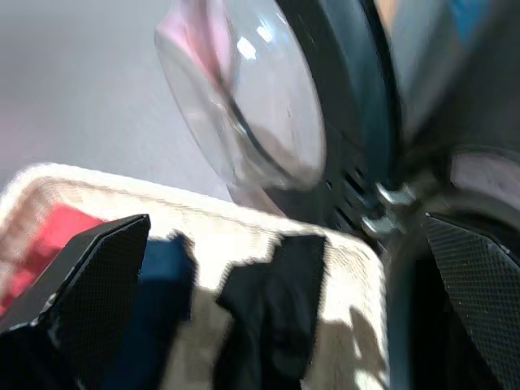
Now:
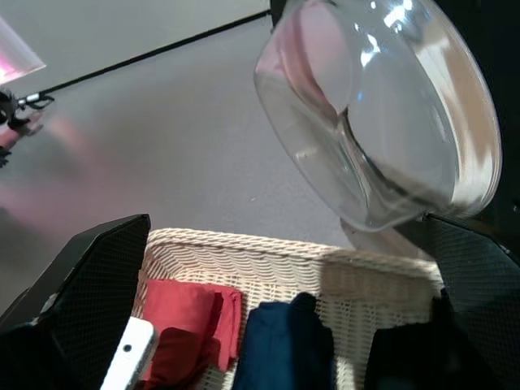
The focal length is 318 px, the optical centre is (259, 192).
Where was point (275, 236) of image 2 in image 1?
[165, 185]
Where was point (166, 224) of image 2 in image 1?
[47, 160]
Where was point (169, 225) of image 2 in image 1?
[51, 161]
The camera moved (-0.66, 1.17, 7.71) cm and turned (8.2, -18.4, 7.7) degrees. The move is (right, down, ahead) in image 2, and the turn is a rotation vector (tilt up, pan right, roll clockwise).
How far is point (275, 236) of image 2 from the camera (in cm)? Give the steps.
Same point in image 1: (165, 185)
Lens distortion: small
Corrected for the turn = (165, 185) rotated by (-8.2, 18.4, -7.7) degrees = (272, 236)
Shift in x = 272 − 275 = -3 px, too small to triangulate
Estimated depth ≈ 83.7 cm
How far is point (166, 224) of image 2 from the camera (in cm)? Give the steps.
Same point in image 1: (47, 160)
Lens distortion: small
Corrected for the turn = (47, 160) rotated by (-8.2, 18.4, -7.7) degrees = (173, 226)
Shift in x = 173 − 166 = 7 px, too small to triangulate
Estimated depth ≈ 101.7 cm
